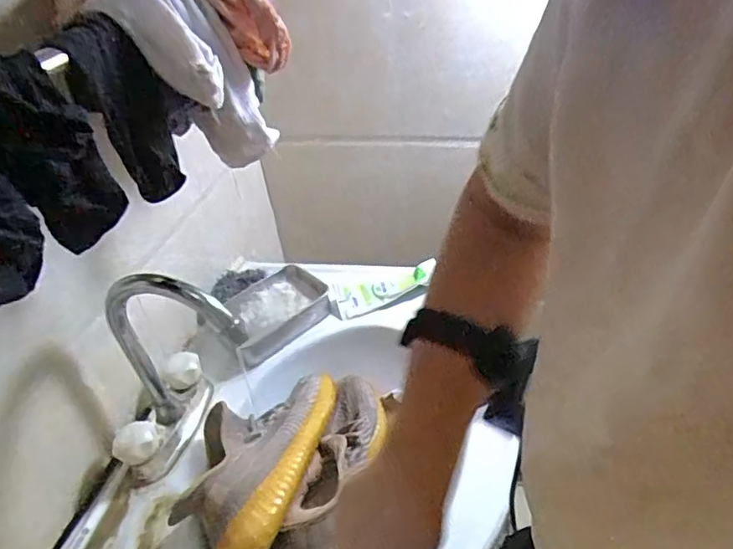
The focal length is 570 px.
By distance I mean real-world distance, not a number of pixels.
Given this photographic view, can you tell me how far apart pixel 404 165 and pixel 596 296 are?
0.720 metres

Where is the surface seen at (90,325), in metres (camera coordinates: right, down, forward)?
(-0.278, 0.051, 0.602)

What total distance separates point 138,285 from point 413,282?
1.219 feet

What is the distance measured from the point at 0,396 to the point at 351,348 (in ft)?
1.248

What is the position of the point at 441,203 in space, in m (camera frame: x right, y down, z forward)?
(0.137, -0.128, 1.026)

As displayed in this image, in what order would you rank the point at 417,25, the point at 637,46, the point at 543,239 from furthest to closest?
the point at 417,25
the point at 543,239
the point at 637,46

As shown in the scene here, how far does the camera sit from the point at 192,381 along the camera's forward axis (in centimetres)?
67.8

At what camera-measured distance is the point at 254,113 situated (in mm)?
569

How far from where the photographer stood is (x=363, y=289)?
2.583 ft

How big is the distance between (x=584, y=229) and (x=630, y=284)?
0.115ft

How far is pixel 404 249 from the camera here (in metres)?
1.067

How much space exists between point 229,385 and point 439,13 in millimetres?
549

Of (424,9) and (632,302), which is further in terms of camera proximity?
(424,9)

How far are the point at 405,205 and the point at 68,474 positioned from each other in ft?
2.079

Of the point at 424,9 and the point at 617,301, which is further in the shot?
the point at 424,9

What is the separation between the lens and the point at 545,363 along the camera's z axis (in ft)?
0.920

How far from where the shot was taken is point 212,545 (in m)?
0.542

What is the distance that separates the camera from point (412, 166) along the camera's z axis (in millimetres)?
939

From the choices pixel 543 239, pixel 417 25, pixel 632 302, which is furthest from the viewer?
pixel 417 25

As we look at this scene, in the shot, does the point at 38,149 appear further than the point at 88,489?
No

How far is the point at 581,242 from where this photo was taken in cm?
24.2

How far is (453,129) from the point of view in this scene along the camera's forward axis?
0.833 metres

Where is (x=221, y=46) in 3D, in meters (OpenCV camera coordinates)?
(-0.137, -0.217, 0.556)
